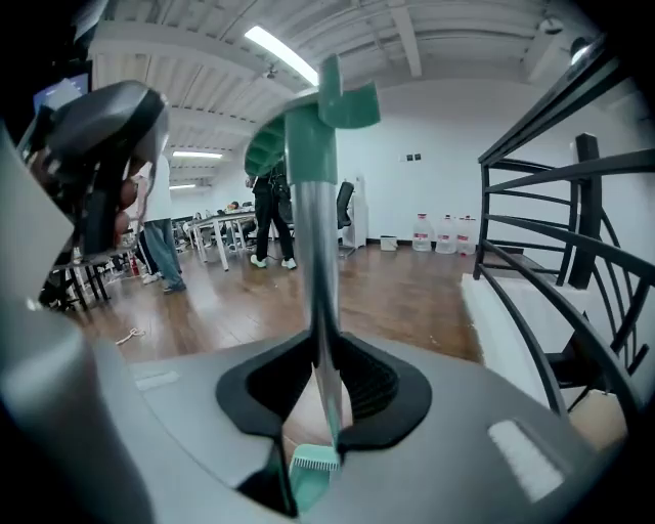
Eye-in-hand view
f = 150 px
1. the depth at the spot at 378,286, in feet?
4.0 feet
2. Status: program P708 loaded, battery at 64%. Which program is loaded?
The loaded program is P708.
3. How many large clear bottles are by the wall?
Three bottles
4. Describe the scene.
A large indoor room with a shiny brown floor, white walls and strip lights on the ceiling is seen past a gripper. A metal pole with a green top stands between the gripper's jaws. People and tables are in the background, and a black railing is on the right.
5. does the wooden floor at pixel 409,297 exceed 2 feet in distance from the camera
yes
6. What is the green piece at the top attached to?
A metal pole
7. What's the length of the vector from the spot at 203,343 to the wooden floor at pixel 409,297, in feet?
4.5 feet
